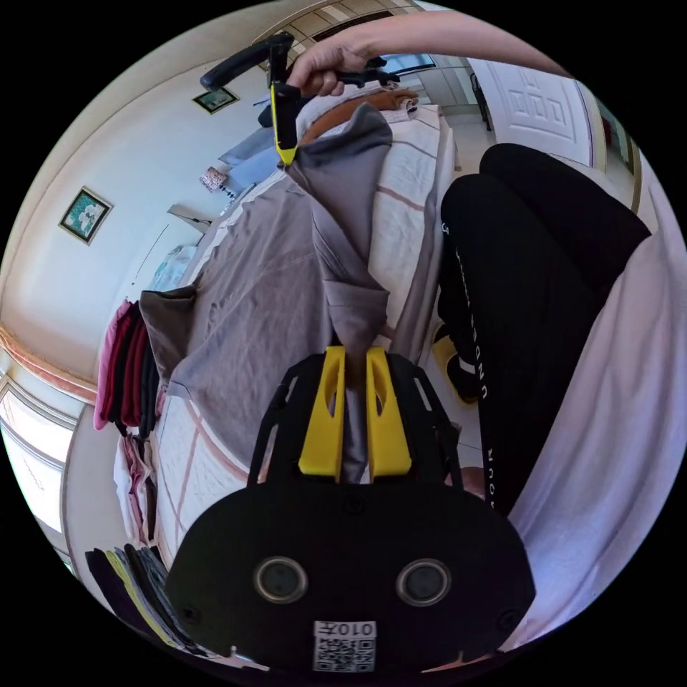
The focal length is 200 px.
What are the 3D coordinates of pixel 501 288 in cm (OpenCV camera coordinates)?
(16.2, -6.5, 16.7)

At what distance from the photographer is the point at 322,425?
0.07 m

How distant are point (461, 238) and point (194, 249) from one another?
2.03 metres

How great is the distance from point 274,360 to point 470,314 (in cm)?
22.7

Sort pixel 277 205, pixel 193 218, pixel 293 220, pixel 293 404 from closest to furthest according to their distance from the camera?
pixel 293 404
pixel 293 220
pixel 277 205
pixel 193 218

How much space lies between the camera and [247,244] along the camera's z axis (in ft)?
1.14

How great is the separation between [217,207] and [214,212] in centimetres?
8.1

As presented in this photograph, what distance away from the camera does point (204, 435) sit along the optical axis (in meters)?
0.21

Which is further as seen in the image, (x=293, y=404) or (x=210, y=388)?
(x=210, y=388)

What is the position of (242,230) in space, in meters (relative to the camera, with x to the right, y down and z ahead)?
(-0.295, -0.344, 0.469)

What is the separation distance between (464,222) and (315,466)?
318 millimetres

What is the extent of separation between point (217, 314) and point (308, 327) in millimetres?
188

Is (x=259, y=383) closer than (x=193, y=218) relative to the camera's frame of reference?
Yes

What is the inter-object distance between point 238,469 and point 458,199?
0.45m

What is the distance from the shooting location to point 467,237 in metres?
0.21

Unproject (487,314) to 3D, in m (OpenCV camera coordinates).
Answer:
(0.151, -0.038, 0.182)

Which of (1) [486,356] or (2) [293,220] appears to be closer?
(1) [486,356]

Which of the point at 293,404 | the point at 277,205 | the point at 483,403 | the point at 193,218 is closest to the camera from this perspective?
the point at 293,404

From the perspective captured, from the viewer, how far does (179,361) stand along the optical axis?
0.33 metres

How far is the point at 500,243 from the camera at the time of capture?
6.75 inches

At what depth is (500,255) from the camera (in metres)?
0.17

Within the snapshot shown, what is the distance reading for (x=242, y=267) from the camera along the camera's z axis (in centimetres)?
30.6

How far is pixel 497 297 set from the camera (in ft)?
0.56
